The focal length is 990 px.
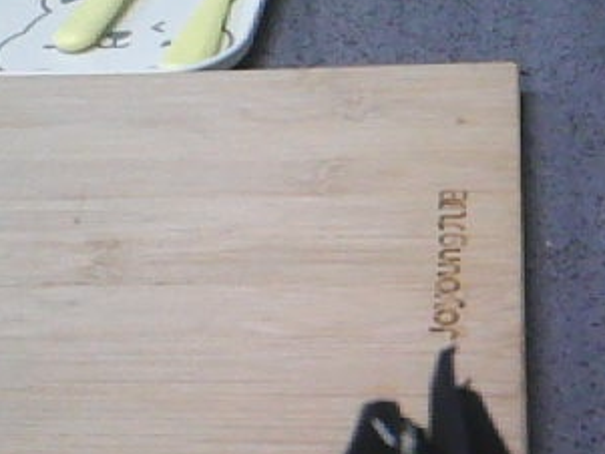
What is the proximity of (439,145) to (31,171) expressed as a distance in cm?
15.6

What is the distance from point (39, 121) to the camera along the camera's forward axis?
1.366 feet

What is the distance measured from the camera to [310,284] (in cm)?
32.3

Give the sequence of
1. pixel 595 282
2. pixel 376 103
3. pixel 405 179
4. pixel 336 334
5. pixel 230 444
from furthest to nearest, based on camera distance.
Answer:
pixel 376 103 → pixel 405 179 → pixel 595 282 → pixel 336 334 → pixel 230 444

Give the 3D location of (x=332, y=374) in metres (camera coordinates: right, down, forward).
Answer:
(0.009, 0.043, 0.292)

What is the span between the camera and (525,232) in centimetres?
35.1

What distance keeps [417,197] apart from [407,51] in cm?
13.1

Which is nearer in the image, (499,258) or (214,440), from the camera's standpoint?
(214,440)

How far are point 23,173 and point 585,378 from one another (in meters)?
0.224

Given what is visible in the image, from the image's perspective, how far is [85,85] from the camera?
17.07 inches

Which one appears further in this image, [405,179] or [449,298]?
[405,179]

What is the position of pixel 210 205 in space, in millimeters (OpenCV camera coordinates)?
(-33, -8, 361)

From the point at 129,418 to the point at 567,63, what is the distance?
0.826ft

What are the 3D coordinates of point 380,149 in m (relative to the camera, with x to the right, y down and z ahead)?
(0.029, -0.029, 0.371)

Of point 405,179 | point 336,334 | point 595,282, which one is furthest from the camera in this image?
point 405,179

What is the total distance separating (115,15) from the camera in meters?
0.505

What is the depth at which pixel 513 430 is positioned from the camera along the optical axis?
268mm

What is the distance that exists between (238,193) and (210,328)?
6.6 centimetres

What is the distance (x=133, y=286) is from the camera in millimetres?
334

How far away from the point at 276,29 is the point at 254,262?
188mm

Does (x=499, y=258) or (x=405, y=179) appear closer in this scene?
(x=499, y=258)

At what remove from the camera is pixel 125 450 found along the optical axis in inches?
11.18

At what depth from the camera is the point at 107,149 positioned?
39.5 cm
